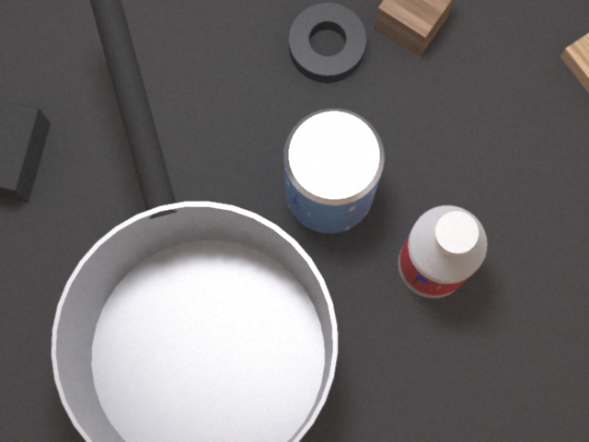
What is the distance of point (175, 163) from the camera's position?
0.850m

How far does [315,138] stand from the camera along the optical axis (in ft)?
2.426

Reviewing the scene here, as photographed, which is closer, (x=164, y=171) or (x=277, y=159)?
(x=164, y=171)

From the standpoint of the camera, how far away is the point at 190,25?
2.874 feet

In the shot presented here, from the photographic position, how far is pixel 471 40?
2.864 feet

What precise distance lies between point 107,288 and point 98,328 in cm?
3.7

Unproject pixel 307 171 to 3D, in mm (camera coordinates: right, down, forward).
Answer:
(10, -36, 734)

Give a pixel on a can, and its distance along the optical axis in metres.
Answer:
[332,169], 0.734 metres

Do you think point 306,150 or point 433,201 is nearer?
point 306,150

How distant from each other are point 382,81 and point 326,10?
3.03 inches

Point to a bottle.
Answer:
(442, 251)

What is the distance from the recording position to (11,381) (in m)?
0.811

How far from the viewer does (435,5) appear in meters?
0.830

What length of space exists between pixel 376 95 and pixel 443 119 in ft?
0.197

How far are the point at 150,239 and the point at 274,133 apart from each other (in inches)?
5.82

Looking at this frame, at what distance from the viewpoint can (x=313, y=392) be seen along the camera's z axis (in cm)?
80.5

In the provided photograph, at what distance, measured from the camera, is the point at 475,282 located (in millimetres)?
828

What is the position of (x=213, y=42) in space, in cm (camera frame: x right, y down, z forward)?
(-7.0, -15.4, 87.3)
